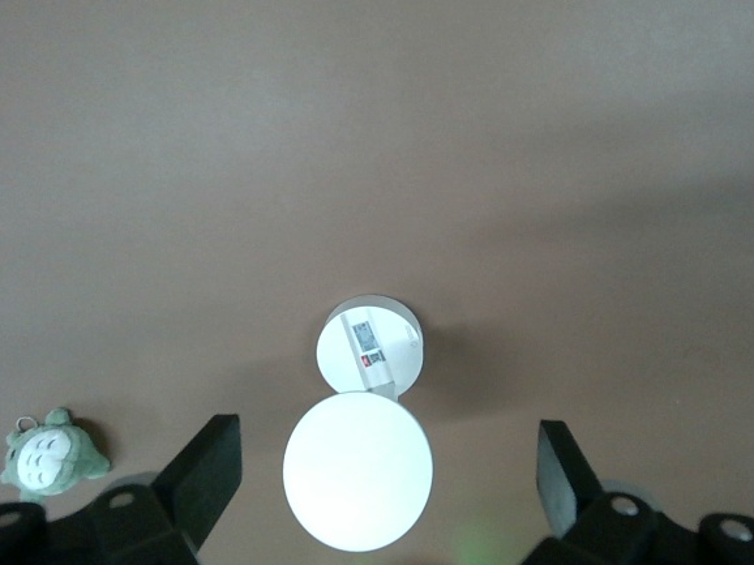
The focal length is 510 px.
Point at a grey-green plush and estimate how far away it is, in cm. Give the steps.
Location: (52, 450)
Edges: (31, 425), (65, 491)
Apparent span = √((65 - 31)² + (491 - 425)²) = 74 px
True span ≈ 9.0 cm
Depth = focal length · true span / apparent span = 510 · 9.0 / 74 = 62.0 cm
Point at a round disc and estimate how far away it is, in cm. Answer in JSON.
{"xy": [358, 469], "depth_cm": 38.9}
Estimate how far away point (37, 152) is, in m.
0.528
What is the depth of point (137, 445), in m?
0.626
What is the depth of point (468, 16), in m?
0.497
